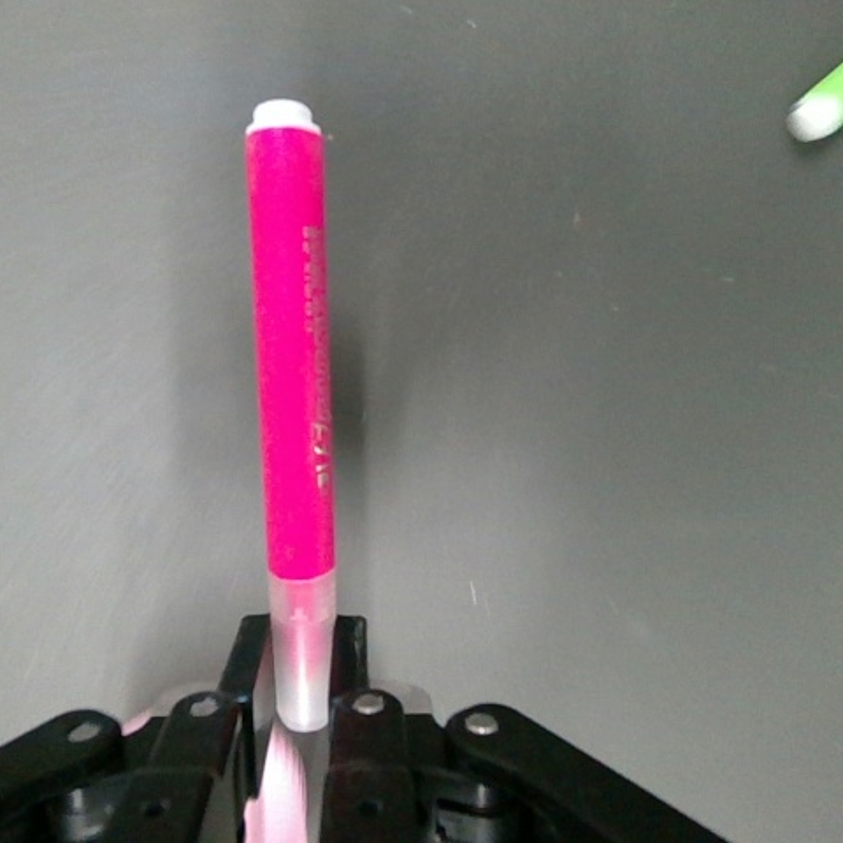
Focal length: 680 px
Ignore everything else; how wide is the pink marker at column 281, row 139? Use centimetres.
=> 1.4 cm
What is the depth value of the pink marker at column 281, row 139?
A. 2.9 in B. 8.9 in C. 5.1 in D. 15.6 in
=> C
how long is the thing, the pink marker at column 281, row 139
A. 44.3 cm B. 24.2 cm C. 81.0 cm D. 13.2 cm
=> D
